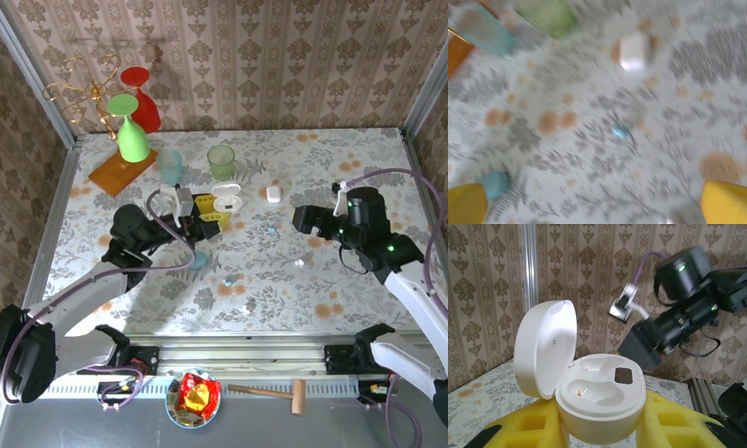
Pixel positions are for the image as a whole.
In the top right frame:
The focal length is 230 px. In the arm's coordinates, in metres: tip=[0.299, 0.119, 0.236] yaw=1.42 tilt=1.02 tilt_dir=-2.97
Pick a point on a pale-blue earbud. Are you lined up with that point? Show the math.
Pale-blue earbud: pixel (620, 133)
Spot straight below the gripper: (679, 215)
Gap right in the picture ~ -0.054 m
Gap up in the picture ~ 0.103 m
Picture right, in the arm's axes = (cos(yaw), sin(yaw)) = (cos(1.42), sin(1.42)) = (0.150, 0.989)
Picture up, in the arm's axes = (-sin(yaw), cos(yaw)) = (-0.989, 0.150)
Move = gap right * picture right + gap up * picture up = -0.054 * (0.150, 0.989) + 0.103 * (-0.989, 0.150) = (-0.110, -0.038) m
New position = tip + move = (0.299, 0.119) + (-0.110, -0.038) = (0.189, 0.081) m
Distance to move = sqrt((-0.110)**2 + (-0.038)**2) = 0.116 m
Lined up (within 0.02 m)? 0.116 >= 0.02, so no
